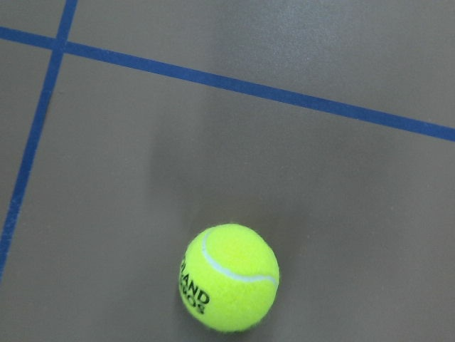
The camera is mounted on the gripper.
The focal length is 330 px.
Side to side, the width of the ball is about 7 cm.
